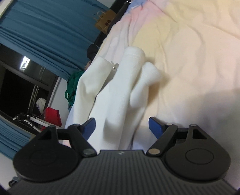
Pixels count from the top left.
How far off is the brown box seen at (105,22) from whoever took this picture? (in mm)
1393

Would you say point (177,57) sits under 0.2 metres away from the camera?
Yes.

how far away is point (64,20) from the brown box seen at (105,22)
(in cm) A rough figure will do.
70

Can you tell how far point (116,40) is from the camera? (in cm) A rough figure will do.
41

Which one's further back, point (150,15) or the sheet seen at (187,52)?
point (150,15)

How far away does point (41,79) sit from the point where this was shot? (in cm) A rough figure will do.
151

